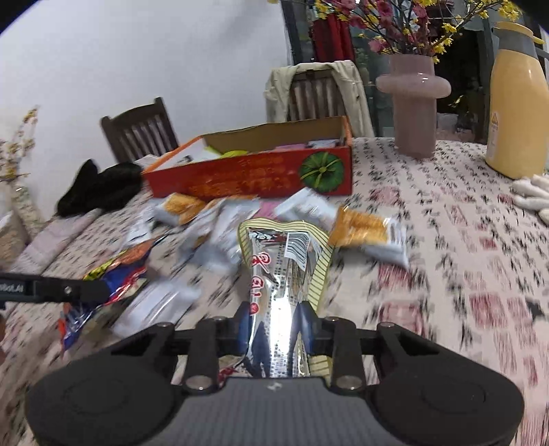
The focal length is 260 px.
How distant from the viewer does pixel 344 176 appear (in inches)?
12.09

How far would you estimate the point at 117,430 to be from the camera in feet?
0.111

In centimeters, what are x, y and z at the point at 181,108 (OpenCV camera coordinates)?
(-55.1, -81.0, 126.0)

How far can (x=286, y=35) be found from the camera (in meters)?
1.336

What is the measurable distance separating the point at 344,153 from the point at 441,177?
0.185 m

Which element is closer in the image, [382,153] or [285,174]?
[285,174]

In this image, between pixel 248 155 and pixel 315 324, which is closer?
pixel 315 324

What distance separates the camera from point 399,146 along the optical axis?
428 millimetres

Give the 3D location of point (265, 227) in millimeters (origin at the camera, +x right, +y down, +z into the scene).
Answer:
(-7, -14, 180)

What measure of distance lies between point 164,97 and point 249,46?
807 millimetres

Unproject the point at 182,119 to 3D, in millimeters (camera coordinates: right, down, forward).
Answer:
(-542, -742, 1282)

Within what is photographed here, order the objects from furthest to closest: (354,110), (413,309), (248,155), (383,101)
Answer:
1. (383,101)
2. (354,110)
3. (248,155)
4. (413,309)

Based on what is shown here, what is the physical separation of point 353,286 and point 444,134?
138.28 inches

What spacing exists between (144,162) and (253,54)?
1356 millimetres

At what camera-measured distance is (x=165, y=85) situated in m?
1.096

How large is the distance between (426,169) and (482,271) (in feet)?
0.808

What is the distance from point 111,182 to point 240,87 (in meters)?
1.492

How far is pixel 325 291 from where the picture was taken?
0.205 metres

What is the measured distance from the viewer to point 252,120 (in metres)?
1.734

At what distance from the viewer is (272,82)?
3.625 feet

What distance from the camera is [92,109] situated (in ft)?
2.272

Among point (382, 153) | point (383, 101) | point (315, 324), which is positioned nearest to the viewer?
point (315, 324)
